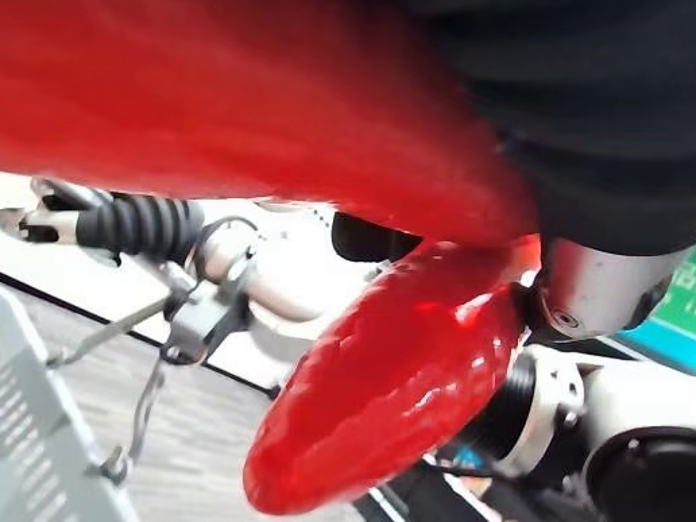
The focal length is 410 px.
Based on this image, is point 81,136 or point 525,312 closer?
point 81,136

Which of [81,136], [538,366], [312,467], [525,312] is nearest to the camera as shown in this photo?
[81,136]

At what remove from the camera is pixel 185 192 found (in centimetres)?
6.5

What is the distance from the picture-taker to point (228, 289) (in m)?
0.283

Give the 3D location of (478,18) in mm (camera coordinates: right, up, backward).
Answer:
(17, 32, -54)

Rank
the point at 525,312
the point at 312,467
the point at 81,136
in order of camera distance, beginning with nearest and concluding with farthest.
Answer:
the point at 81,136, the point at 312,467, the point at 525,312

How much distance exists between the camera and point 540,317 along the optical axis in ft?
0.356

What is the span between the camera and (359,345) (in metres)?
0.089

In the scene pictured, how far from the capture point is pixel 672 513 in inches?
7.76

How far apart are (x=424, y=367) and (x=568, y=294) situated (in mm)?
37

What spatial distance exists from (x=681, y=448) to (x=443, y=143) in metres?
0.211

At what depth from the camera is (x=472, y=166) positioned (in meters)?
0.072

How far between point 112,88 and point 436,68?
0.147 ft

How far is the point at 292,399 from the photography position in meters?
0.085

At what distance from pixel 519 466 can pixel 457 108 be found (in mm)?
239

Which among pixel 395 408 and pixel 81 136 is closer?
pixel 81 136

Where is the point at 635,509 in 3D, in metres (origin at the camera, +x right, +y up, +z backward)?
(0.139, -0.120, -0.204)

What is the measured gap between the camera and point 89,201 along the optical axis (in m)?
0.283

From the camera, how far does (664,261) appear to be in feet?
0.256

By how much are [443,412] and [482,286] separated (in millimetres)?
31

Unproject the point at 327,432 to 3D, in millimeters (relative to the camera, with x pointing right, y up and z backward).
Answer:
(-4, -33, -79)

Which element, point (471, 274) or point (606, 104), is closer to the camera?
point (606, 104)
